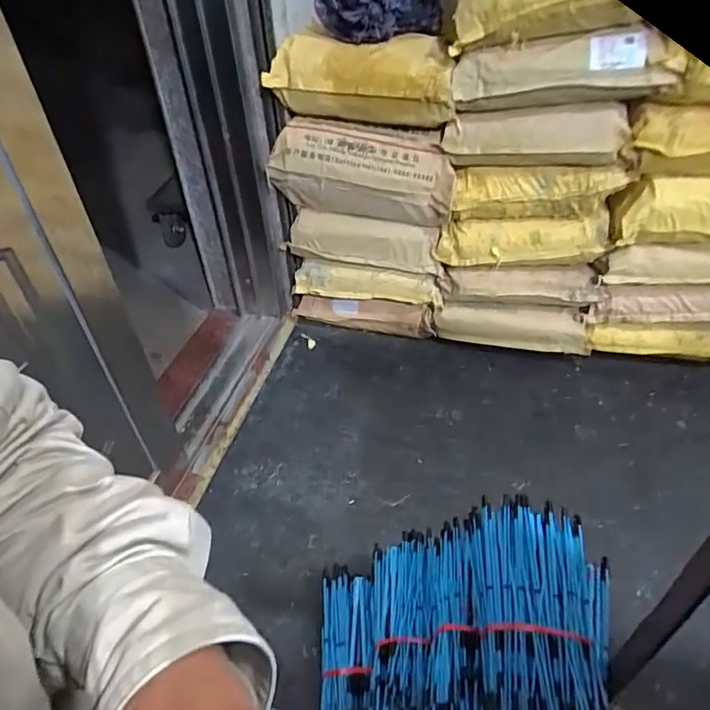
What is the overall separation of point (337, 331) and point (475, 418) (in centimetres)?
49.7

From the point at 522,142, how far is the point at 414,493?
80.7 cm

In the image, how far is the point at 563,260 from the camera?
4.076ft

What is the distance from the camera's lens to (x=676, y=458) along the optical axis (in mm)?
1159

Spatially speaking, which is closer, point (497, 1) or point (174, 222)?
point (497, 1)

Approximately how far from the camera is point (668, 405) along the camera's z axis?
49.06 inches

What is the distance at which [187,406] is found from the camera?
4.194ft

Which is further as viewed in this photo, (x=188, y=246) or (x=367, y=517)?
(x=188, y=246)

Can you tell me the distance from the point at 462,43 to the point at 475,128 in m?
0.168

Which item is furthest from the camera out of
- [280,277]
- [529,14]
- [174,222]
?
[174,222]

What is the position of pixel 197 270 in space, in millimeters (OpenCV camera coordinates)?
(-605, -326, 1949)

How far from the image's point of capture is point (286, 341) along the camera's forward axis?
1.486m

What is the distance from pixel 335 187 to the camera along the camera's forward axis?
1261mm

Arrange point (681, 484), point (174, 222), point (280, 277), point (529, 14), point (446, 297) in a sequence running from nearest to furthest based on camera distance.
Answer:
point (529, 14) < point (681, 484) < point (446, 297) < point (280, 277) < point (174, 222)

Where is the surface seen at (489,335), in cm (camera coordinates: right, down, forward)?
(37.0, -5.4, 139.5)

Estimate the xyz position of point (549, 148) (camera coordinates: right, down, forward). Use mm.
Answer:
(428, -454, 1114)

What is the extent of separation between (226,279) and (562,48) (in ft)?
3.449

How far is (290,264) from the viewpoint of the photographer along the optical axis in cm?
145.3

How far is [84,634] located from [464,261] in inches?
48.28

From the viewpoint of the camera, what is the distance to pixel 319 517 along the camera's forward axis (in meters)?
1.060

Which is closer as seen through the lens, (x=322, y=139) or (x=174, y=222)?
(x=322, y=139)

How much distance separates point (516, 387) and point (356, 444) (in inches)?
17.38

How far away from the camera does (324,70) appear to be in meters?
1.206
